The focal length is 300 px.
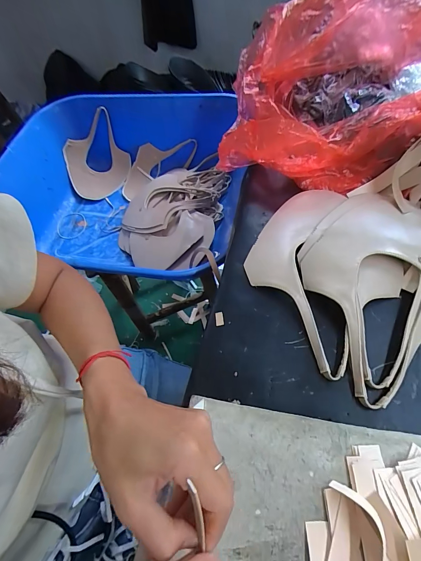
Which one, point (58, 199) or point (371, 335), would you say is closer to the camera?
point (371, 335)

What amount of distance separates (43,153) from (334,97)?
72.5 cm

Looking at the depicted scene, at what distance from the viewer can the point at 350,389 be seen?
300 millimetres

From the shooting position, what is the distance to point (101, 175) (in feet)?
2.825

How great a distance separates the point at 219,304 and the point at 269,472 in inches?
6.77

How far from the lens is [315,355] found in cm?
31.5

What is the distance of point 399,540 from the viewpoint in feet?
0.701

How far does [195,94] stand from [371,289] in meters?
0.675

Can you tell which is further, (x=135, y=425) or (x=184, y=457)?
(x=135, y=425)

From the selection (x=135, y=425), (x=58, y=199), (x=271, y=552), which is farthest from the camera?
(x=58, y=199)

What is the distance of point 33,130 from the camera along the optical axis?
2.583 feet

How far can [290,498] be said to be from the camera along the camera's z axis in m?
0.242

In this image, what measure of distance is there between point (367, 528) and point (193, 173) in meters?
0.760

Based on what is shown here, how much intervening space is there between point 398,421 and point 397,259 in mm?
170

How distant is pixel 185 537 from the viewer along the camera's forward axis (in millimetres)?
177

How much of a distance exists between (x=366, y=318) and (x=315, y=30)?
1.531ft

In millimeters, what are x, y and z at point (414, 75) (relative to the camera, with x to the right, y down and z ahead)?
(267, -267, 391)

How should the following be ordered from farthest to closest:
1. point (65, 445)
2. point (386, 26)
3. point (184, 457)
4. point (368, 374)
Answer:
1. point (386, 26)
2. point (65, 445)
3. point (368, 374)
4. point (184, 457)

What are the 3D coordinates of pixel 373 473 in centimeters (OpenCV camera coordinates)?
(12.9, 15.2, 23.7)

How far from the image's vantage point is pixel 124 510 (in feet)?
0.569

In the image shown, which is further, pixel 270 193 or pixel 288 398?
pixel 270 193

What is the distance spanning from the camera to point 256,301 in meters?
0.351

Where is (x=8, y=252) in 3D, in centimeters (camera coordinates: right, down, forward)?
(-17.0, -2.4, 25.1)
